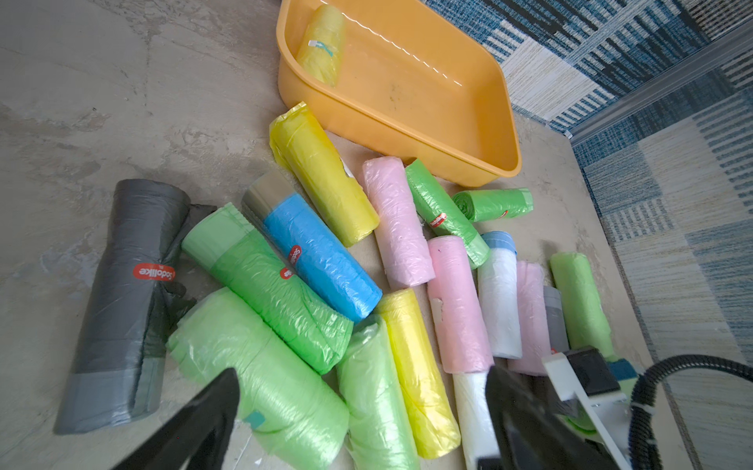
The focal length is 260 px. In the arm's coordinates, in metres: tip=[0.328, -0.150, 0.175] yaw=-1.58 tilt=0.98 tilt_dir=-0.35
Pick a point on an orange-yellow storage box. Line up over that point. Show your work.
Orange-yellow storage box: pixel (428, 102)
Spot straight below the gripper: (291, 367)
Offset right in the image: about 0.184 m
Offset up in the image: about 0.361 m
Image right, in the arm's axes = (cos(yaw), sin(yaw)) = (cos(-1.58), sin(-1.58)) = (-0.009, -1.000)
Image up, in the arm's axes = (-sin(yaw), cos(yaw)) = (1.000, -0.009)
Move = offset right * image right + offset up * image up = 0.184 * (-0.009, -1.000) + 0.361 * (1.000, -0.009) = (0.359, -0.187) m
Target = tip + move = (0.328, -0.150) + (0.359, -0.187) = (0.687, -0.337) m
Length of the move = sqrt(0.359^2 + (-0.187)^2) = 0.405 m
Lined up before the move (within 0.02 m)? 0.405 >= 0.02, so no
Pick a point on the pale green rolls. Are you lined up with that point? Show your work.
Pale green rolls: pixel (265, 387)
Spot straight below the gripper: (291, 367)
Offset right in the image: about -0.017 m
Offset up in the image: about -0.010 m
Image right, in the arm's axes = (cos(yaw), sin(yaw)) = (cos(-1.58), sin(-1.58)) = (-0.009, -1.000)
Image up, in the arm's axes = (-sin(yaw), cos(yaw)) = (1.000, -0.009)
Move = offset right * image right + offset up * image up = -0.017 * (-0.009, -1.000) + (-0.010) * (1.000, -0.009) = (-0.010, 0.017) m
Target = tip + move = (0.328, -0.150) + (-0.010, 0.017) = (0.318, -0.133) m
Length of the move = sqrt((-0.010)^2 + 0.017^2) = 0.01972 m
Lined up (within 0.02 m)? 0.01972 < 0.02, so yes
